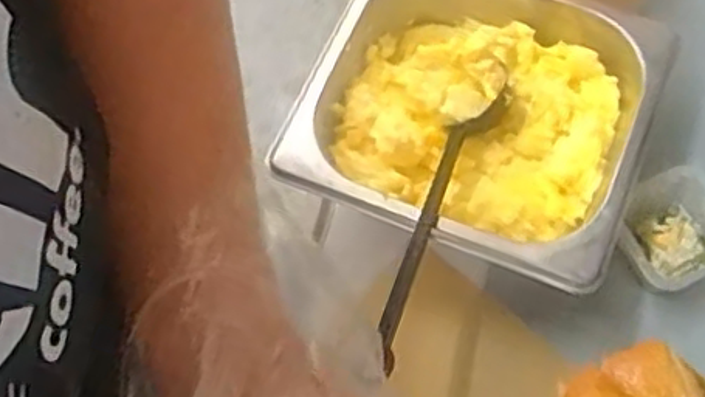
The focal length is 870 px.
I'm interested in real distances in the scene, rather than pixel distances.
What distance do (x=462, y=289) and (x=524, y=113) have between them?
0.10m

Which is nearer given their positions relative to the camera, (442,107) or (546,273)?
(546,273)

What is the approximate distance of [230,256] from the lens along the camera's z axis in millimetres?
294

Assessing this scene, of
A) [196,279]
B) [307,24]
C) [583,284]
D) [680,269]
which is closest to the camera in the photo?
[196,279]

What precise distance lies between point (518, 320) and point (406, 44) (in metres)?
0.17

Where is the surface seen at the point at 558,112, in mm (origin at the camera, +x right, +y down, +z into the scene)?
(110, -46, 455)

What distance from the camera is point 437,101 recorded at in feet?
1.49

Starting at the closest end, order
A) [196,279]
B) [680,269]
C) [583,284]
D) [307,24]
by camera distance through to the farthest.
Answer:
[196,279] → [583,284] → [680,269] → [307,24]

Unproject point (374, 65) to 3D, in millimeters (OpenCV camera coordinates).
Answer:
(12, -74, 488)

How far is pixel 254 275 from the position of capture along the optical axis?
0.984 feet

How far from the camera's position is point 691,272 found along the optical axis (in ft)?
1.43

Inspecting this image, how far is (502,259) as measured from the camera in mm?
409

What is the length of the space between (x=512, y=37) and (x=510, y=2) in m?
0.02

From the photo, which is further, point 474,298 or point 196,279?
point 474,298

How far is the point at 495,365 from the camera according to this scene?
1.491ft

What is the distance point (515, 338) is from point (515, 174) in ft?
0.29

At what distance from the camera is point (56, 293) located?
207 mm

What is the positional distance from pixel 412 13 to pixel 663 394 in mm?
264

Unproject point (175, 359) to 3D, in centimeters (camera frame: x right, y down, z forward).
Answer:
(-5.8, 5.3, 29.4)

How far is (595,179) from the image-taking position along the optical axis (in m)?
0.44

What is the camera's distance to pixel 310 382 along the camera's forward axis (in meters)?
0.30

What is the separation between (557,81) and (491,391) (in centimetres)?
16.9
